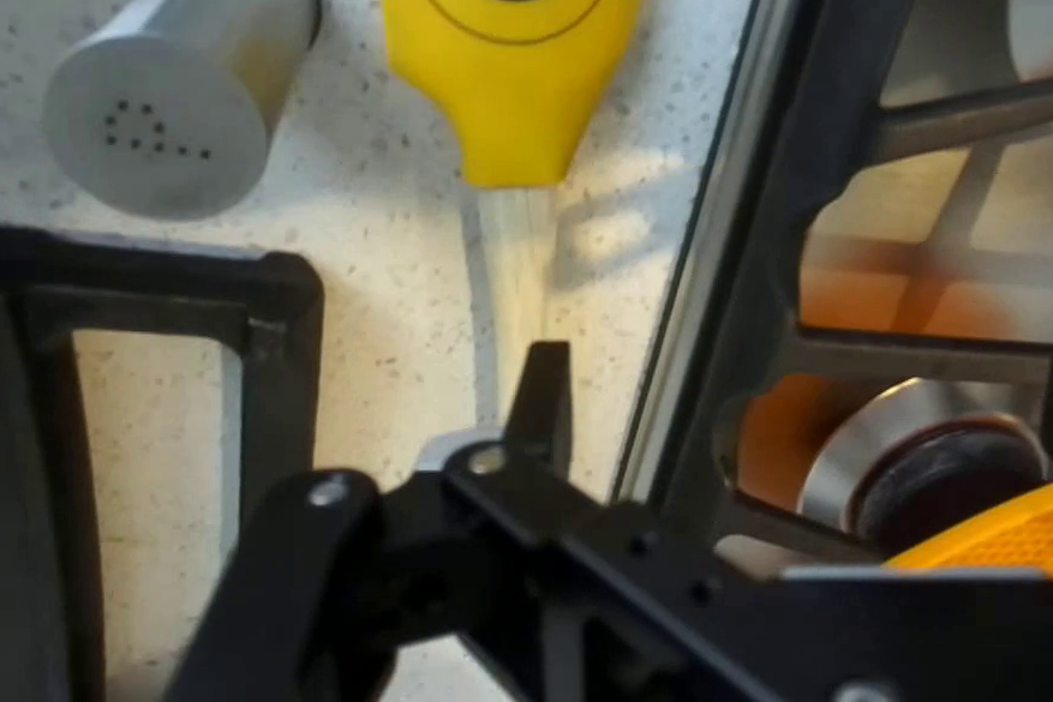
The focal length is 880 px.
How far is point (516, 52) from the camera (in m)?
0.209
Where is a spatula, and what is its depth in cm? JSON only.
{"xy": [516, 18], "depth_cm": 20.6}
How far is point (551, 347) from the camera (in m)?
0.152
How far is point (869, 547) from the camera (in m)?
0.291
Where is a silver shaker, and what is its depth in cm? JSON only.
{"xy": [180, 79], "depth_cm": 13.6}
